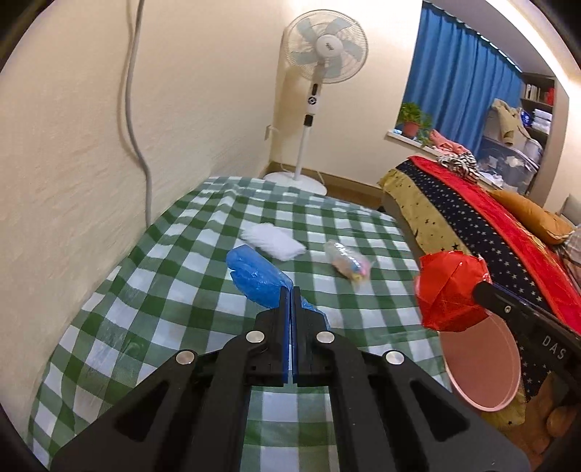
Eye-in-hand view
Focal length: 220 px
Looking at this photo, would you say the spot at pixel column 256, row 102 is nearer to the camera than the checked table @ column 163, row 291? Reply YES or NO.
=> NO
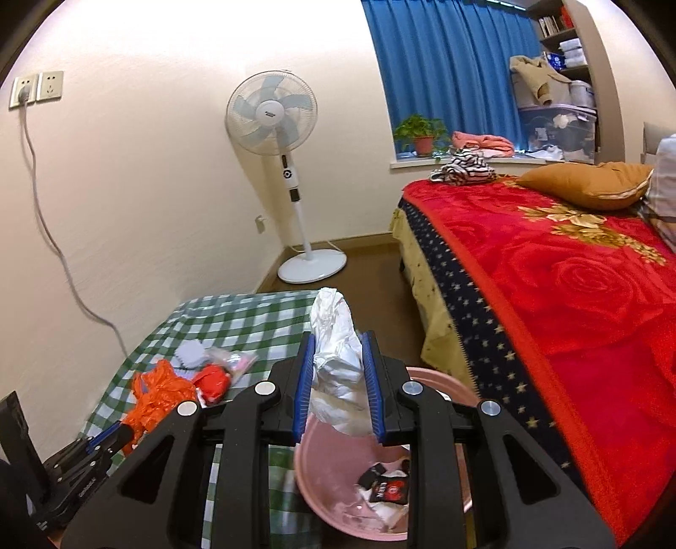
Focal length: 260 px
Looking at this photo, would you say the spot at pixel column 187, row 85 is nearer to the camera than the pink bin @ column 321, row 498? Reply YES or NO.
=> NO
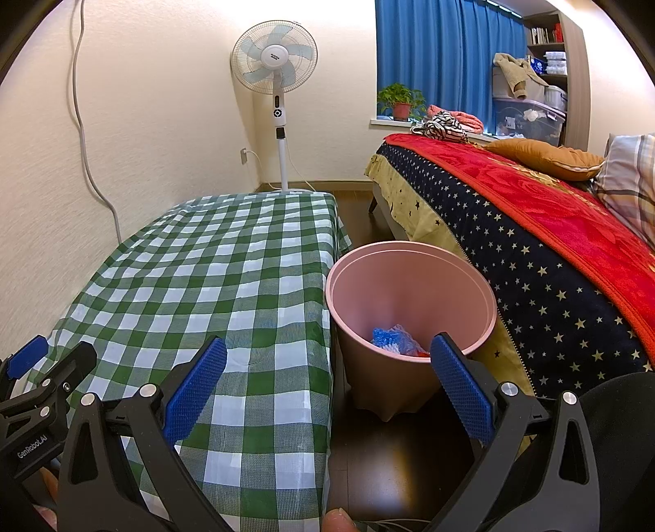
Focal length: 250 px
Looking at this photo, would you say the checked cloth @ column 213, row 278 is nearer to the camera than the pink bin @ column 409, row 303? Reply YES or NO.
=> YES
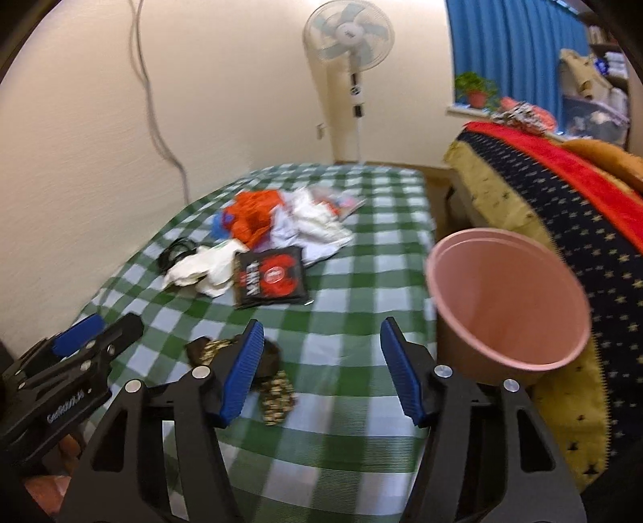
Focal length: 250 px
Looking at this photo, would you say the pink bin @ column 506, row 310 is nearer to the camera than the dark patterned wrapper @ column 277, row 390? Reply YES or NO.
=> NO
